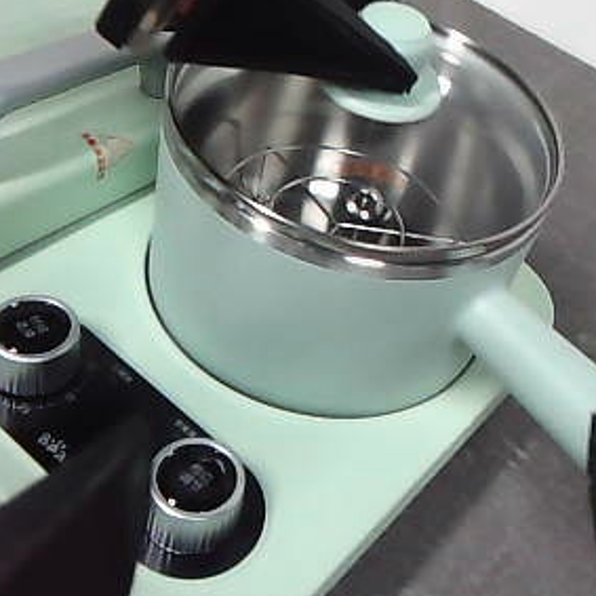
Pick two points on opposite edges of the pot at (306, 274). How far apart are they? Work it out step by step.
Actual size ≈ 15.4 cm
Opposite edges: (171, 334), (543, 217)
Apparent size = √((543 - 171)² + (334 - 217)²) = 390 px
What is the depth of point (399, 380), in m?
0.367
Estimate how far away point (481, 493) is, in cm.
43.3
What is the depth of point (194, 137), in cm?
37.0
